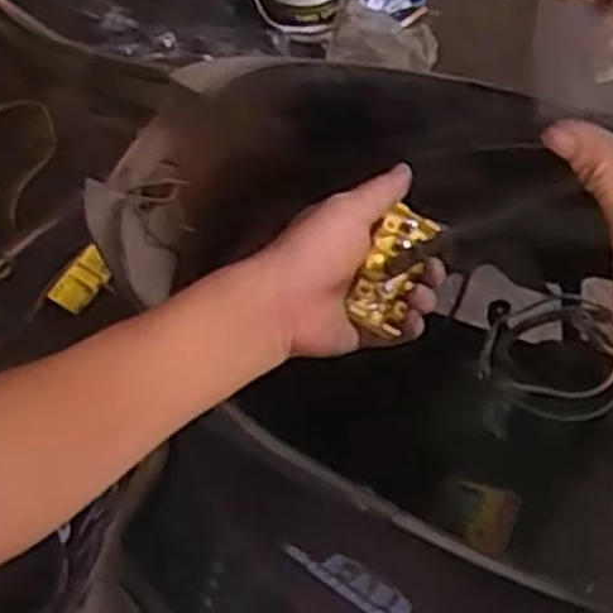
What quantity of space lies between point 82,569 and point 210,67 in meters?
0.390

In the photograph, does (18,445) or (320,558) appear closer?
(18,445)

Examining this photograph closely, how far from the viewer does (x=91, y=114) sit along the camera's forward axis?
108.6cm

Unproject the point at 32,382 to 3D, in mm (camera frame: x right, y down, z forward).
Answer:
(-138, 38, 495)

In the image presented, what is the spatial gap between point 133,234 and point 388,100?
0.204m

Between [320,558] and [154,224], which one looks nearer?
[320,558]

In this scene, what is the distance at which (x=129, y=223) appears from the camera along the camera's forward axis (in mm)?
679

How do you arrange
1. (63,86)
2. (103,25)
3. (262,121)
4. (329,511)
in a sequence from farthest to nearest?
(103,25) > (63,86) > (262,121) > (329,511)

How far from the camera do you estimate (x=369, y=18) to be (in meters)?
1.449

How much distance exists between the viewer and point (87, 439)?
1.638 ft

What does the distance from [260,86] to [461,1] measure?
912mm

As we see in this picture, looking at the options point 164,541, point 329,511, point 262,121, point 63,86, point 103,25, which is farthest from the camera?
point 103,25

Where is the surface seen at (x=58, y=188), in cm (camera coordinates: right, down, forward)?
(-26.4, -12.6, 103.8)

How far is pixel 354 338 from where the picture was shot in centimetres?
57.1

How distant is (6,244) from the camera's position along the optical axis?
1.010 meters

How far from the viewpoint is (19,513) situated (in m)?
0.484

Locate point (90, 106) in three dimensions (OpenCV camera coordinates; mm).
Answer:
(-242, -226, 1087)

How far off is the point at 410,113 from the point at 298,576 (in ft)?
1.070

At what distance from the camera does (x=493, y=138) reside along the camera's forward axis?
675mm

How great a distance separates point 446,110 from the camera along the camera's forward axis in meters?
0.659

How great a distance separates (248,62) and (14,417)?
288 mm

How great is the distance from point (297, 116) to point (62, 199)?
428 mm

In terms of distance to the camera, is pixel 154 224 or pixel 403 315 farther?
pixel 154 224
